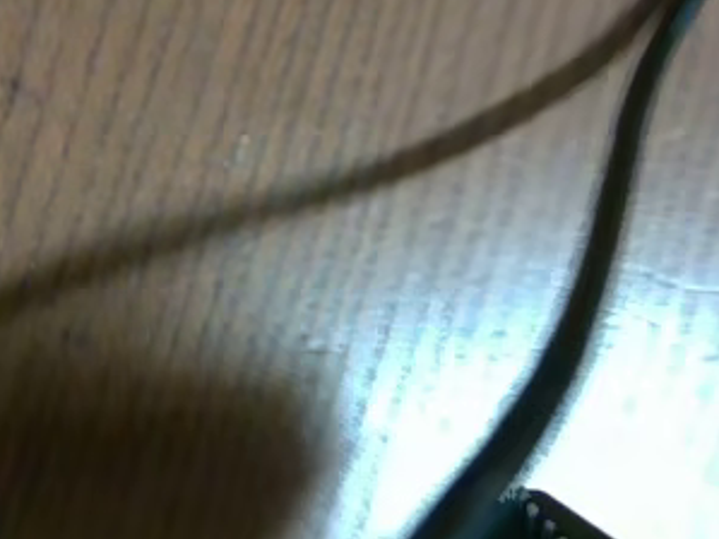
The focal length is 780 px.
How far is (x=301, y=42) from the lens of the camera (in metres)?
0.126

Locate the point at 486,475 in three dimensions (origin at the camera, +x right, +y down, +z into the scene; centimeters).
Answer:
(2.0, 3.4, 13.5)

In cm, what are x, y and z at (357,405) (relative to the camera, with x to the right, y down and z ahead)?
(-0.1, 2.2, 12.8)

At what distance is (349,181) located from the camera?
128mm

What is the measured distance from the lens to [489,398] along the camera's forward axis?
5.32 inches

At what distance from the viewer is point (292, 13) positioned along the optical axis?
0.413 feet

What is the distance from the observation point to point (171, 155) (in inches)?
4.70

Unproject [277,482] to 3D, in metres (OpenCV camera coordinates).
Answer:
(-0.013, 0.034, 0.124)

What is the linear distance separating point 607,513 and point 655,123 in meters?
0.068

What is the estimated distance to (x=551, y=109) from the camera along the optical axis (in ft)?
0.459

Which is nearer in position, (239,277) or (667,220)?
(239,277)

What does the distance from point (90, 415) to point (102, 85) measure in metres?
0.051

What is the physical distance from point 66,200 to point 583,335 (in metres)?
0.089

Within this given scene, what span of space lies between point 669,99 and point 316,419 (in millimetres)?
84

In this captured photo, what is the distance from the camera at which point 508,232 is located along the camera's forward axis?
13.7 cm

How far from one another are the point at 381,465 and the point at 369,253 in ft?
0.112

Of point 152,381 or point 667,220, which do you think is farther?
point 667,220

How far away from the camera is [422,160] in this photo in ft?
0.434

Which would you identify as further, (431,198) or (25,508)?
(431,198)

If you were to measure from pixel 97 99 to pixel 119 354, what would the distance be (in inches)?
1.56

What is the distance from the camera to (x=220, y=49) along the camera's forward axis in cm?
12.2
